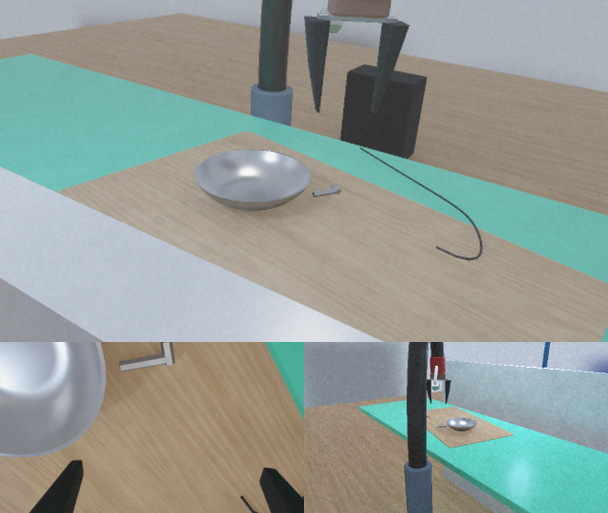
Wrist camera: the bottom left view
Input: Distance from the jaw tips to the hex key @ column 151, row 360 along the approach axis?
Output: approximately 11.5 cm
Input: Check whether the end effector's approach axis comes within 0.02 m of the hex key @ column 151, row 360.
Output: yes
